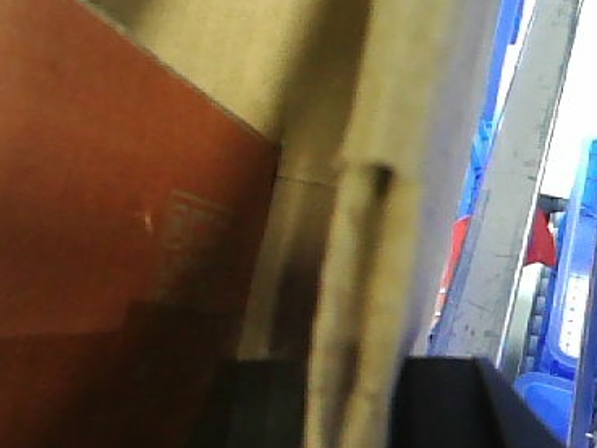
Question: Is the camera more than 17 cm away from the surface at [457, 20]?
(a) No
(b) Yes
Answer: (a) No

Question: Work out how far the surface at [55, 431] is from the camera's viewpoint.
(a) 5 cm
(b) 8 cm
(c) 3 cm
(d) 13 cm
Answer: (d) 13 cm

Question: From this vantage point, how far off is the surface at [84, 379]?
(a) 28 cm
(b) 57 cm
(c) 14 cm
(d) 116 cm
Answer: (c) 14 cm

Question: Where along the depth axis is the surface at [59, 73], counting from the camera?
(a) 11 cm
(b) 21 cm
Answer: (a) 11 cm

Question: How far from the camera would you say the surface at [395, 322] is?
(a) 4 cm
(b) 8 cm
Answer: (b) 8 cm

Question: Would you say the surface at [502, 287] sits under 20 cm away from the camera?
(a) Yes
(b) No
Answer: (b) No

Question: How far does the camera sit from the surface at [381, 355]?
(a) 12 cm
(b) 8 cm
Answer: (b) 8 cm

